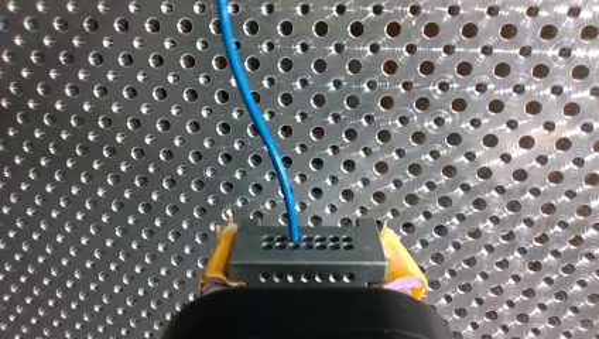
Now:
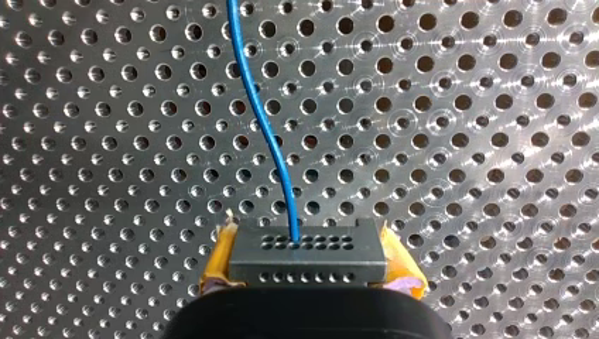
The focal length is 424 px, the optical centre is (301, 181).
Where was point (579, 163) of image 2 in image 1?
[561, 165]
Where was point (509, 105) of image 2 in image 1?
[500, 109]
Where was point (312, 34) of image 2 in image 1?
[326, 35]
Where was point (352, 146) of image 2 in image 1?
[356, 139]
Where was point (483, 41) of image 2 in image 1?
[481, 50]
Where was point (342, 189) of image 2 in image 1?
[344, 178]
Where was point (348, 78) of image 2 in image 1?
[356, 77]
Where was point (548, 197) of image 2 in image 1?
[531, 195]
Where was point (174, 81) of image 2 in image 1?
[197, 70]
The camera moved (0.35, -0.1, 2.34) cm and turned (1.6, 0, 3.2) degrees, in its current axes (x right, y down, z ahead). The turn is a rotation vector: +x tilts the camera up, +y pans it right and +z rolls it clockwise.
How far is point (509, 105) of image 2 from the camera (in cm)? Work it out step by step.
Same point in image 1: (500, 109)
Lens distortion: small
Without the rotation = (500, 109) rotated by (-1.6, 0, -3.2) degrees = (495, 110)
Shift in x = 495 - 509 = -14 px
Pixels from centre = 495 - 301 = 194 px
Depth = (focal length × move right - pixels from centre × move ahead) / shift = (424 × 0.35 - 194 × 2.34) / (-14) = (148.4 - 453.96) / (-14) = -305.56 / (-14) = 21.8 cm
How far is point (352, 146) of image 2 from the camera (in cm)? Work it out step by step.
Same point in image 1: (356, 139)
Lens distortion: small
Without the rotation = (356, 139) rotated by (-1.6, 0, -3.2) degrees = (354, 148)
Shift in x = 354 - 352 = 2 px, too small to triangulate
Estimated depth ≈ 23.7 cm
